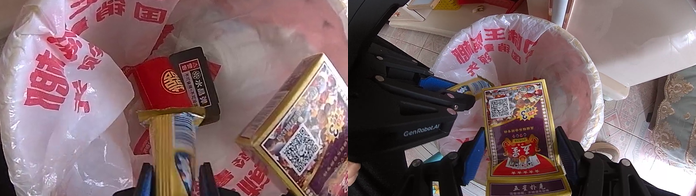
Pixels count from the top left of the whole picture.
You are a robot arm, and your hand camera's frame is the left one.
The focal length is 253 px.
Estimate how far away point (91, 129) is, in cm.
17.5
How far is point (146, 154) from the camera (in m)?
0.28
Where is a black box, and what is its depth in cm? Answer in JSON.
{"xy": [196, 81], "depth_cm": 33.2}
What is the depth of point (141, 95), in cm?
30.3
